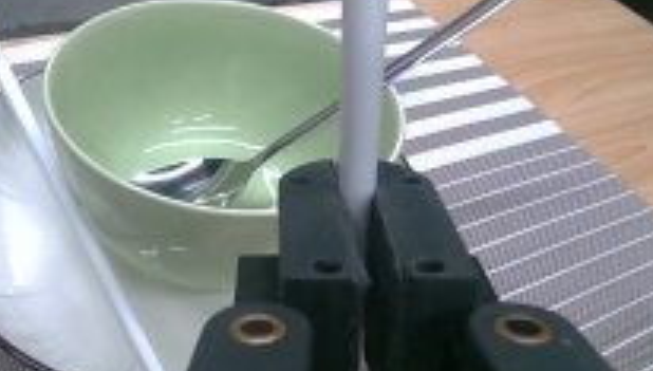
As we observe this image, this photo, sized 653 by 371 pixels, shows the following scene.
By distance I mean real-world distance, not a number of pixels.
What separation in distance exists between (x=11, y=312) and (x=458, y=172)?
214 mm

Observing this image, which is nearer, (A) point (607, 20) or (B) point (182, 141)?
(B) point (182, 141)

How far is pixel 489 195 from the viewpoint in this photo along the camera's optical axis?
1.101 feet

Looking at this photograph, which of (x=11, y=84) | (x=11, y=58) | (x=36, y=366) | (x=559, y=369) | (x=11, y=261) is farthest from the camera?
(x=11, y=58)

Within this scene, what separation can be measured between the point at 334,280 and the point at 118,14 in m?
0.20

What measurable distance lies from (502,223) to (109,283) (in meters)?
0.19

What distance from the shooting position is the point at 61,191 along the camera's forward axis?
0.742 feet

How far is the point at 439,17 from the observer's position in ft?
1.50

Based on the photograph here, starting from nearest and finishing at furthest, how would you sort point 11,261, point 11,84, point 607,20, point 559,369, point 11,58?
point 559,369 → point 11,261 → point 11,84 → point 11,58 → point 607,20

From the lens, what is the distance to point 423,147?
350 millimetres

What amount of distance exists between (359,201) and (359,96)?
0.048 ft

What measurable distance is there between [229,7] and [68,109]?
7.9cm

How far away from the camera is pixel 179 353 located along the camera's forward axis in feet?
0.75

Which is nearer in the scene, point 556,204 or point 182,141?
point 182,141

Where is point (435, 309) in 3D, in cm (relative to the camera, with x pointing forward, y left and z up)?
(7.8, -1.2, -1.4)

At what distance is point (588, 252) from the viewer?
12.65 inches

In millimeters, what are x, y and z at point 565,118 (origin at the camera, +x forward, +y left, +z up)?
(399, -135, 38)

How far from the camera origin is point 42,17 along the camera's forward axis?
4.491 feet

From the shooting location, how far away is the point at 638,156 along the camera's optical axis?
38.6 cm

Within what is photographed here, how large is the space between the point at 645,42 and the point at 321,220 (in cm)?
47.3

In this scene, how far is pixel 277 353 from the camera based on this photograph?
0.07m

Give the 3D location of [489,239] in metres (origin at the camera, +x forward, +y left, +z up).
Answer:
(0.312, -0.072, -0.024)

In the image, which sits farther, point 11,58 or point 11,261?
point 11,58
